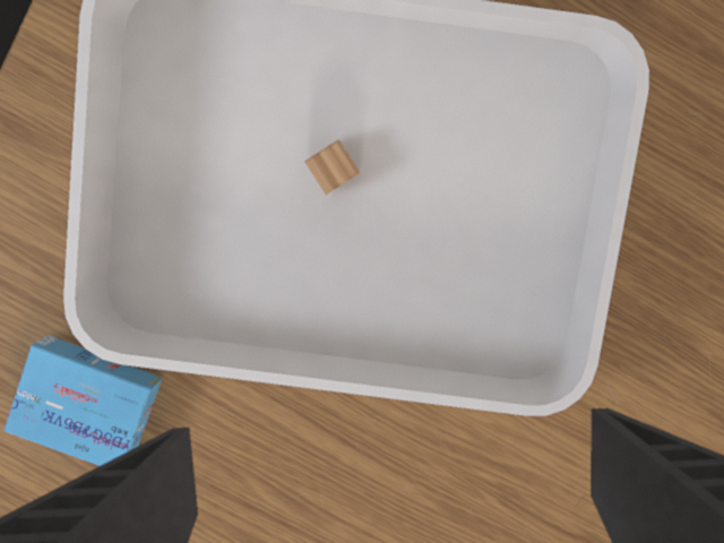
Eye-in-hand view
distance from camera to the cube seen at x=333, y=166 (inches)	15.1
the box seen at x=80, y=402 camera distance (inches)	16.2
the point at x=260, y=244 distance to camera (inches)	16.3
